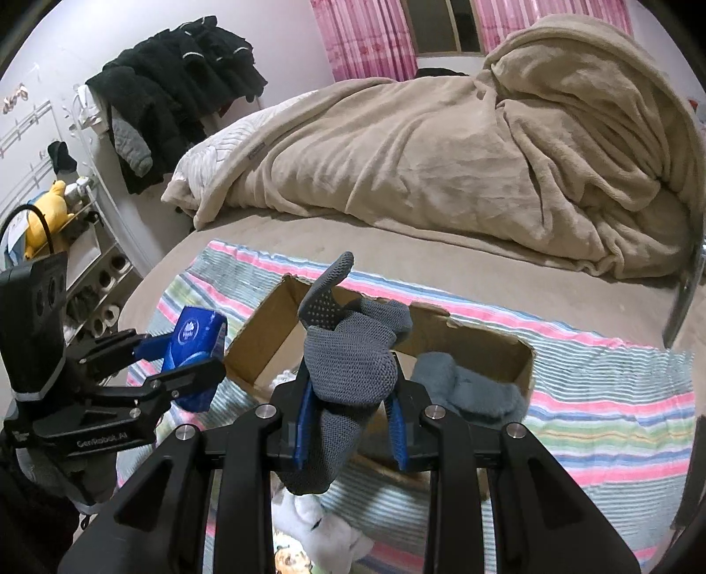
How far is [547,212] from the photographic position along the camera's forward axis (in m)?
0.289

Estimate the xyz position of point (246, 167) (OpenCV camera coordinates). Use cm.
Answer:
(-23.2, -27.8, 54.3)

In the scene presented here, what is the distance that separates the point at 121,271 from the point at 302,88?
2180 millimetres

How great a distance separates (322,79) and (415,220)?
2725 mm

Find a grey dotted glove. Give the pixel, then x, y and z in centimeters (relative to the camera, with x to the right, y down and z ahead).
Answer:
[348,366], at (0.0, 2.6, 8.8)

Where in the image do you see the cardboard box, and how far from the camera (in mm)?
[507, 348], 183 mm

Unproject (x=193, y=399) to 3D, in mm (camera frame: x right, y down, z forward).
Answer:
(-102, 72, 147)

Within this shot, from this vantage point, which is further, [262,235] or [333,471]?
[262,235]

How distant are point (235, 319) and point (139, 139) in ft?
3.761

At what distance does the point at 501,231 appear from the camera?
35.2 cm

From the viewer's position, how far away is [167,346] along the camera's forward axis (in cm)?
17.6

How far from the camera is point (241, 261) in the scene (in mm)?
429

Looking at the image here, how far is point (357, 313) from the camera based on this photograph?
0.395 ft

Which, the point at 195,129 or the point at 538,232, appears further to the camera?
the point at 195,129

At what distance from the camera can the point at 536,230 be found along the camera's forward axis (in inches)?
12.19

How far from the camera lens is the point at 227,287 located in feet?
1.392

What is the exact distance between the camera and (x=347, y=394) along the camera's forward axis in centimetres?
8.5

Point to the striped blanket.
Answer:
[608, 410]

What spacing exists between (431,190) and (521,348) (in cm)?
28.3

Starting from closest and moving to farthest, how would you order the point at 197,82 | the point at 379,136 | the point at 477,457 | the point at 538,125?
the point at 477,457 → the point at 538,125 → the point at 379,136 → the point at 197,82
